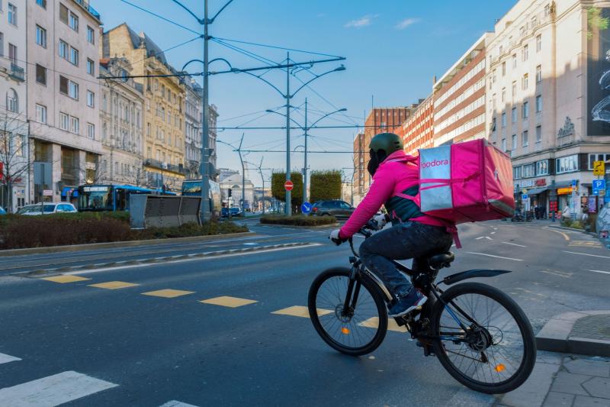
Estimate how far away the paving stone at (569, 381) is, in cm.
366.0
